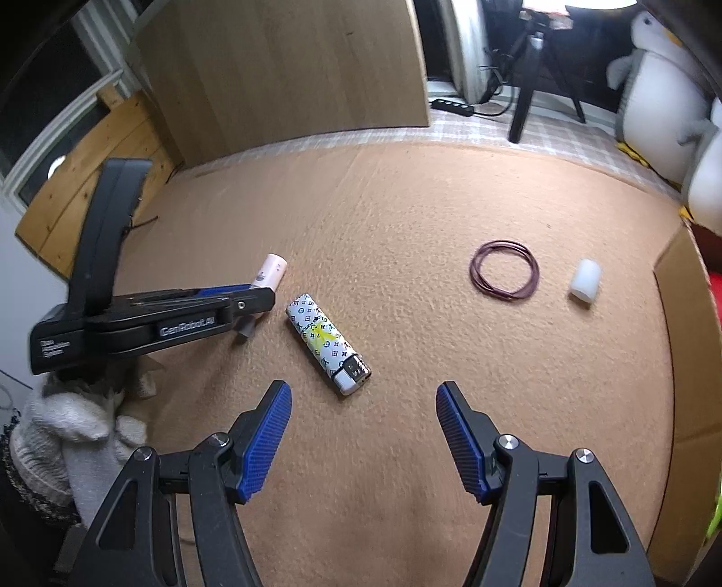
<question>Work out which of the spot at (334,279) and the spot at (420,345) is closer to the camera.</question>
<answer>the spot at (420,345)</answer>
<question>Can you tell how far the small white cylinder at (585,280) is from the camera?</question>
<answer>It's 147 mm away.</answer>
<question>Find the depth of the lighter at (327,341).</question>
<answer>Maybe 181 mm.</answer>
<question>What's the distance from my viewpoint to the spot at (505,499)?</question>
<answer>It's roughly 50 mm from the lens.</answer>
<question>What's the depth of the spot at (185,473) in this frame?</question>
<answer>About 61 mm from the camera.</answer>
